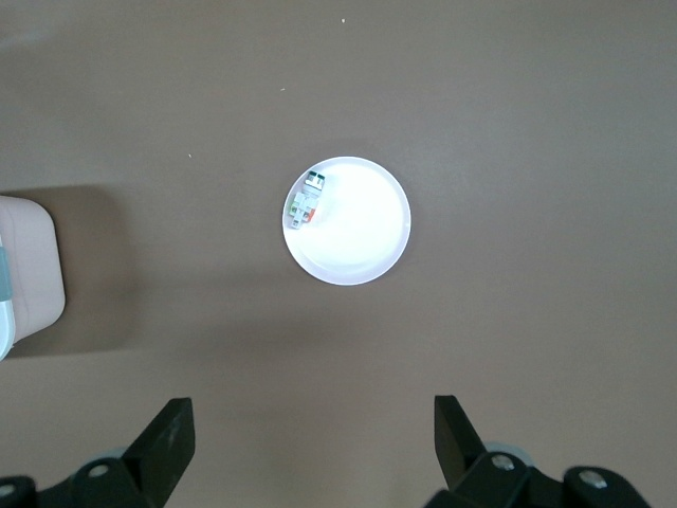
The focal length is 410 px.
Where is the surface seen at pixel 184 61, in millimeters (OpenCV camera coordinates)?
(-227, -282, 590)

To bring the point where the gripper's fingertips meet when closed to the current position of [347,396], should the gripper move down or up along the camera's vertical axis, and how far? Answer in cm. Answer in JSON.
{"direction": "down", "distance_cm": 15.8}

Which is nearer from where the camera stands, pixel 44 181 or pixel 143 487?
pixel 143 487

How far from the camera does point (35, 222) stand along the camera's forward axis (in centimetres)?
56.8

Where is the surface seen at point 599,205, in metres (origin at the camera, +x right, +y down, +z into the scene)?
(0.376, -0.073, 0.591)

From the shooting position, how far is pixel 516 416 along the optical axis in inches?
24.65

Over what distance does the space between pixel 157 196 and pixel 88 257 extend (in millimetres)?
146

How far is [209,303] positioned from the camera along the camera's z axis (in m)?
0.625

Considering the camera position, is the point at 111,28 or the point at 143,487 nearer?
the point at 143,487

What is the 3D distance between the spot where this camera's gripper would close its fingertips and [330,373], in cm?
48.1

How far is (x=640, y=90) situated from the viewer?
573 millimetres

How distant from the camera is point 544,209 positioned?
23.39 inches

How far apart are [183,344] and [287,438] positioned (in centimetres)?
21.9

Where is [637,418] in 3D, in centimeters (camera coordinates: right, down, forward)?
(45.3, 24.9, 62.0)

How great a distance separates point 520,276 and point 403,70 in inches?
13.61

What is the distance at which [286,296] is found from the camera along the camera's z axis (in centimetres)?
62.0

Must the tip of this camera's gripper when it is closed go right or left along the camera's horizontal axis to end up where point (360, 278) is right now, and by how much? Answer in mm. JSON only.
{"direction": "right", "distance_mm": 39}

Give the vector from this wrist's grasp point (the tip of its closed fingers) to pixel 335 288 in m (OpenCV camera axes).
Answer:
(0.003, -0.011, 0.452)

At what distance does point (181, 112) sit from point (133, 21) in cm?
14.5

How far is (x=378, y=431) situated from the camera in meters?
0.636

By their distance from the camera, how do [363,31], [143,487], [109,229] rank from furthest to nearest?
[109,229], [363,31], [143,487]

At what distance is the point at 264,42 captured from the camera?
584 millimetres

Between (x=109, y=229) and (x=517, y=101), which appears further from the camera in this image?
(x=109, y=229)

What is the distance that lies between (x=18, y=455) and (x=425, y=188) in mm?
774

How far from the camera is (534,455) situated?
632mm

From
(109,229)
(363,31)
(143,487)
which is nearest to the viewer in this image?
(143,487)
